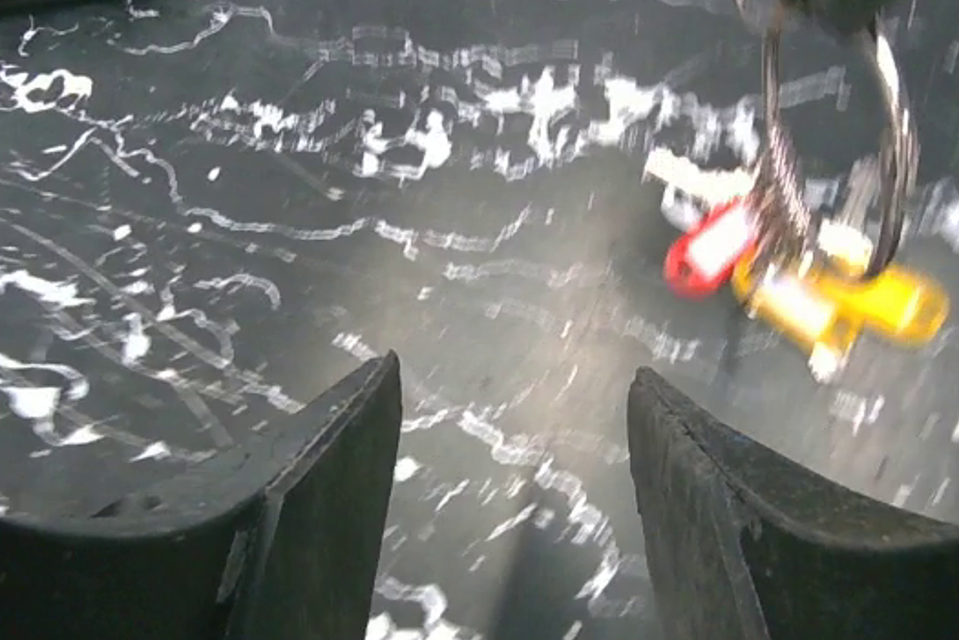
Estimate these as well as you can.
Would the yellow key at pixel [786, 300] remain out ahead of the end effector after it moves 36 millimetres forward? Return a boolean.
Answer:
True
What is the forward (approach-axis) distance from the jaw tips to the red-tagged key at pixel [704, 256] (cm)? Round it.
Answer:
About 10 centimetres
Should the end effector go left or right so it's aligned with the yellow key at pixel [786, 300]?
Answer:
Right
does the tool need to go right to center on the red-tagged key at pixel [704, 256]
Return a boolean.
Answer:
True
